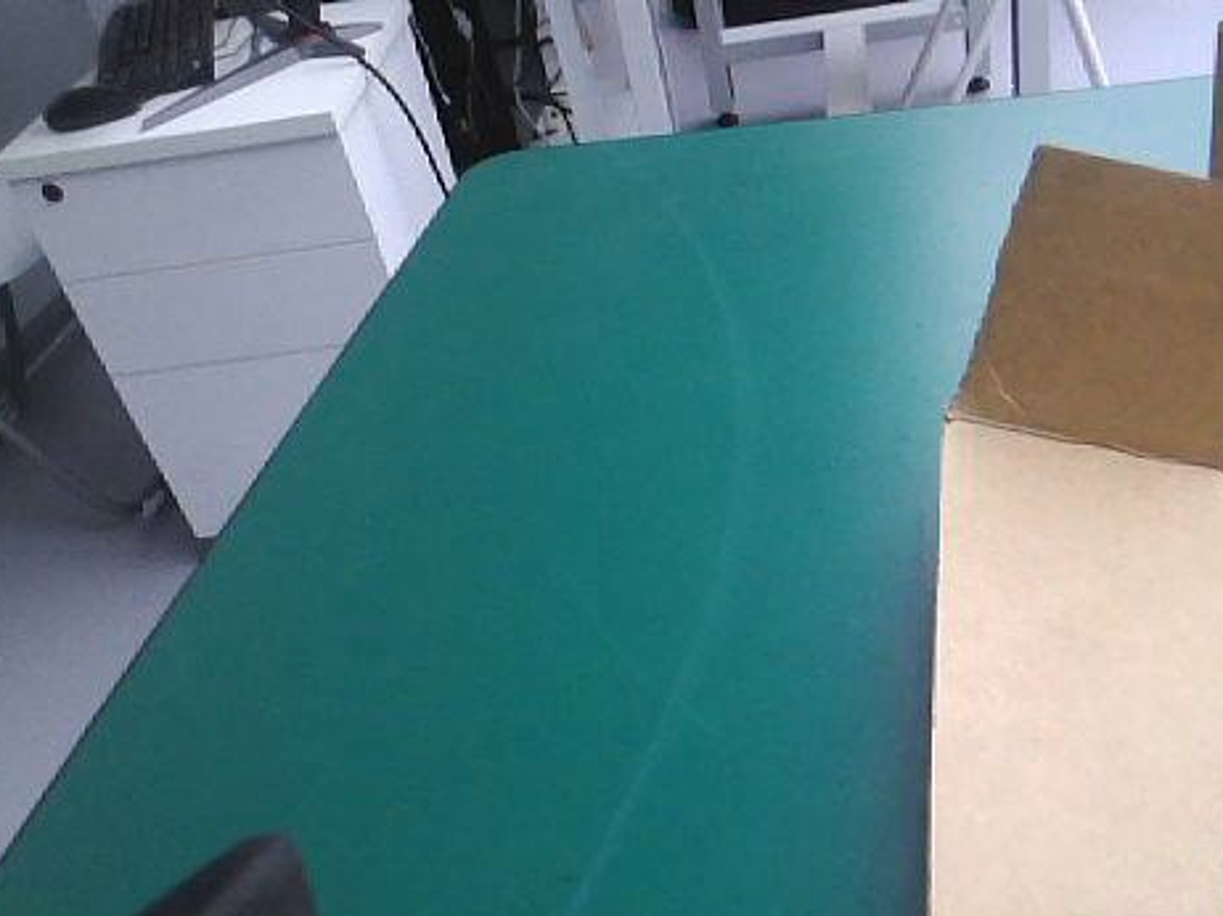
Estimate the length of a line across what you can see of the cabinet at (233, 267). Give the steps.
Physical span ≈ 52.7 cm
Edges: (90, 346), (445, 152)
Apparent span = √((445 - 90)² + (346 - 152)²) = 405 px
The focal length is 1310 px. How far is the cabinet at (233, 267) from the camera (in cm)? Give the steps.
Distance = focal length · physical span / apparent span = 1310 · 52.7 / 405 = 170.5 cm
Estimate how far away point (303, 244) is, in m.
1.603
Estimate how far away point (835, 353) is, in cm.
53.0
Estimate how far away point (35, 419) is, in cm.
236.5
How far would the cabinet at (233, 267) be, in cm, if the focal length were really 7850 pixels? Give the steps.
Distance = focal length · physical span / apparent span = 7850 · 52.7 / 405 = 1021.5 cm
